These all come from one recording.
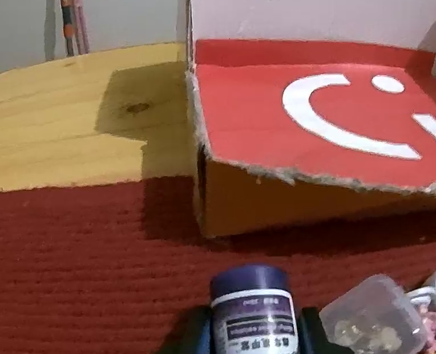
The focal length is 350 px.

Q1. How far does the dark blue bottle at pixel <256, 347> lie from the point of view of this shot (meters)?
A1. 0.090m

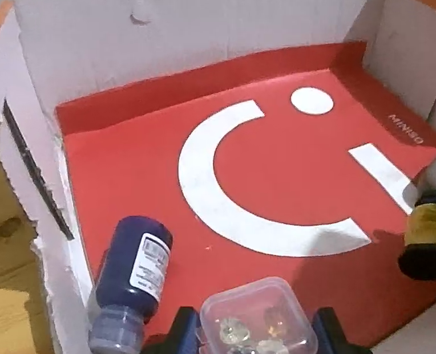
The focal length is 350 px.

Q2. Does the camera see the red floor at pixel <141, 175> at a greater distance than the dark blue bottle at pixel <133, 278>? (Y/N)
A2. Y

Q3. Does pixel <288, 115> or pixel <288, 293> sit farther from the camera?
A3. Pixel <288, 115>

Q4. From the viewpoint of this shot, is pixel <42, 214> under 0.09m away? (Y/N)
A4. N

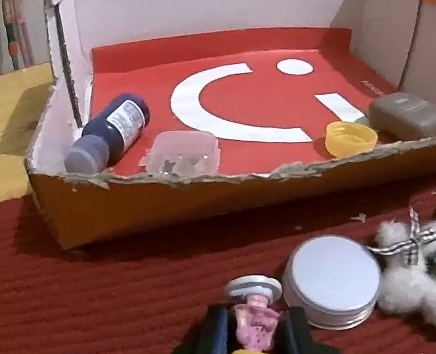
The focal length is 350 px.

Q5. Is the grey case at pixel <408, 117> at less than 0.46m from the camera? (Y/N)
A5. Y

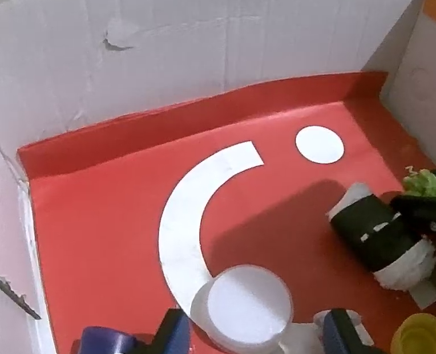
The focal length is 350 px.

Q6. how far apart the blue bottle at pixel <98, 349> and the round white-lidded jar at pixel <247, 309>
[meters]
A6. 0.062m

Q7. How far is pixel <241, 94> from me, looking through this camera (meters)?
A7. 0.208m

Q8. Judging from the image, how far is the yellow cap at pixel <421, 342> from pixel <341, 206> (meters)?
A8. 0.078m

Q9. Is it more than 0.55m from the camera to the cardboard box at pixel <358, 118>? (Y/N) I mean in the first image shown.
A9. N

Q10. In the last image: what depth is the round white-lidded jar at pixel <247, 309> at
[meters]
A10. 0.135m

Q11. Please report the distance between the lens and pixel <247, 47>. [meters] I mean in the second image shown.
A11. 0.244m

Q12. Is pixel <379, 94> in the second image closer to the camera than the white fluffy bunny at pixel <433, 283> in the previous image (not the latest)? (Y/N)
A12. N

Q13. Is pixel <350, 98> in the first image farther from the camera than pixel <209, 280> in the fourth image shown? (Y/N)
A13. Y

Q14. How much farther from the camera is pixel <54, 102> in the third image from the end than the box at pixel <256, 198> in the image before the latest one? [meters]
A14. 0.062m

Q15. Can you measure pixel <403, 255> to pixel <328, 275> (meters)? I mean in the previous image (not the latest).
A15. 0.034m

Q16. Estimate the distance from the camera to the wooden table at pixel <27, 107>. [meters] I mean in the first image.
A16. 0.284m

